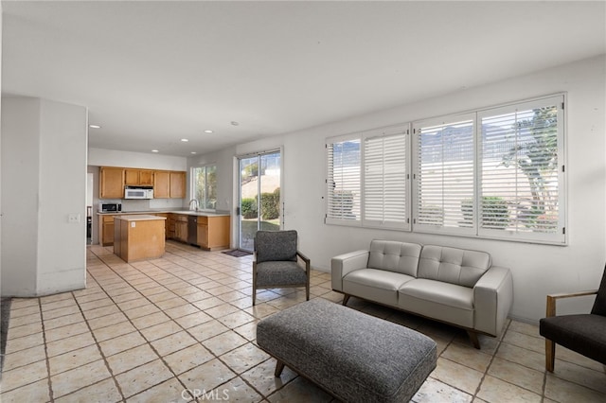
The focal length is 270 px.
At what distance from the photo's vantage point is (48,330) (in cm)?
269

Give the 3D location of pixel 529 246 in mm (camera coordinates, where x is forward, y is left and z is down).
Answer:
(2869, -2387, 473)

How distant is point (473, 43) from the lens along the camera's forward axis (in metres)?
2.32

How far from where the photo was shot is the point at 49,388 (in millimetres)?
1892

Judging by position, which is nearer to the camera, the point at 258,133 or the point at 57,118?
the point at 57,118

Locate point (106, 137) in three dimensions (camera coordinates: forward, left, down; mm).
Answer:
(5961, 4297, -1398)

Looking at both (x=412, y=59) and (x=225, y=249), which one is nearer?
(x=412, y=59)

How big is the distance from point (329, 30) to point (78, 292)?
450cm

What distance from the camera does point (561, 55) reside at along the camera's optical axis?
2512 millimetres

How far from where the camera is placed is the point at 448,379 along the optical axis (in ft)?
6.63

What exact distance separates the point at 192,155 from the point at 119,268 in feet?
14.5

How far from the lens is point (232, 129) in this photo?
5250 millimetres

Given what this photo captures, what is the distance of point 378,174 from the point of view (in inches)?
160

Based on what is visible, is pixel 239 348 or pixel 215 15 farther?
pixel 239 348

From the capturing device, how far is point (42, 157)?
3.61m

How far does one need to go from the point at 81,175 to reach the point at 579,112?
599cm

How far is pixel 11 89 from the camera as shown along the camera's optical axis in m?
3.25

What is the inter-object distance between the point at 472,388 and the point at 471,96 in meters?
3.00

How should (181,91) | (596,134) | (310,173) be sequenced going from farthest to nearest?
(310,173) → (181,91) → (596,134)

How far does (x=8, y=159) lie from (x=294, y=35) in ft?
13.1

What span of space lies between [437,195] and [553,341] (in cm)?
185

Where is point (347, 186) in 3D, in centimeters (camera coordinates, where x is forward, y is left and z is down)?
(448, -74, -24)

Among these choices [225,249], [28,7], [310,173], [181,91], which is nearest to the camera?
[28,7]
